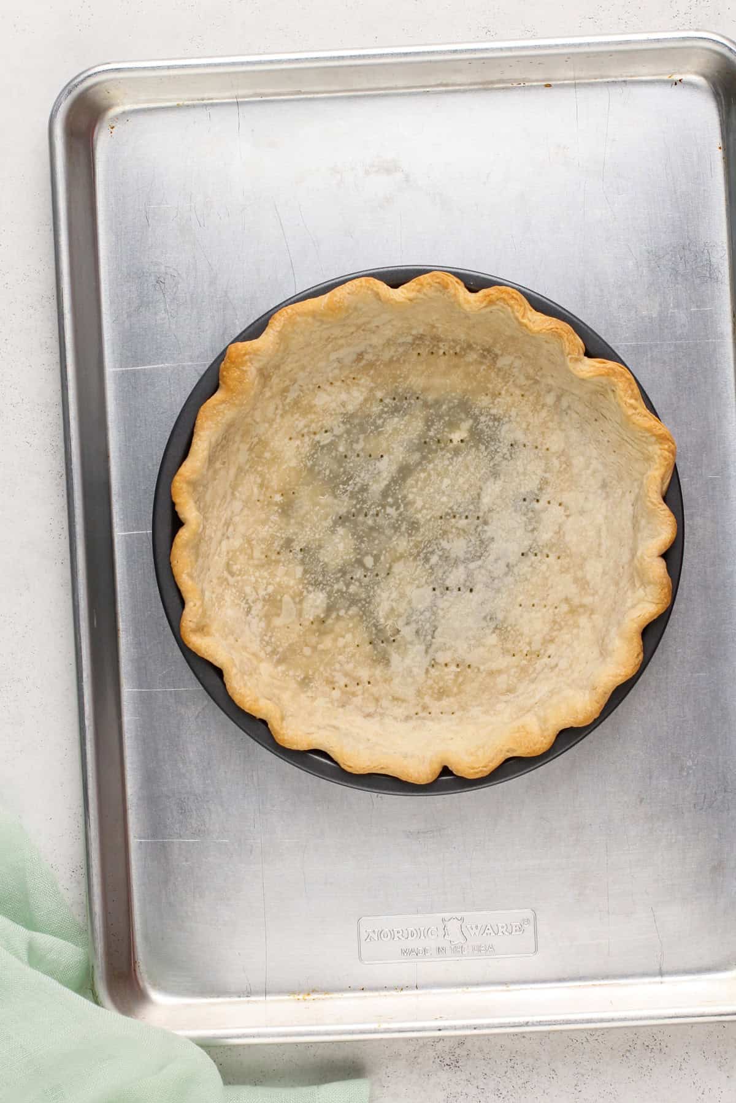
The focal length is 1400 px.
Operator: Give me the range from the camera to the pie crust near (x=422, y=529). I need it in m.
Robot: About 0.667 m.
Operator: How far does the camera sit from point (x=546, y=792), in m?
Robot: About 0.680 m.
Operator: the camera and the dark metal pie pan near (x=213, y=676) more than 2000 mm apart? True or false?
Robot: False.
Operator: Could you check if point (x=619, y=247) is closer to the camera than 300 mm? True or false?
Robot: False.
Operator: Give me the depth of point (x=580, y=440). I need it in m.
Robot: About 0.655 m.
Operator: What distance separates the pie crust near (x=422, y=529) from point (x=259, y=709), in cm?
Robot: About 11.8 cm.
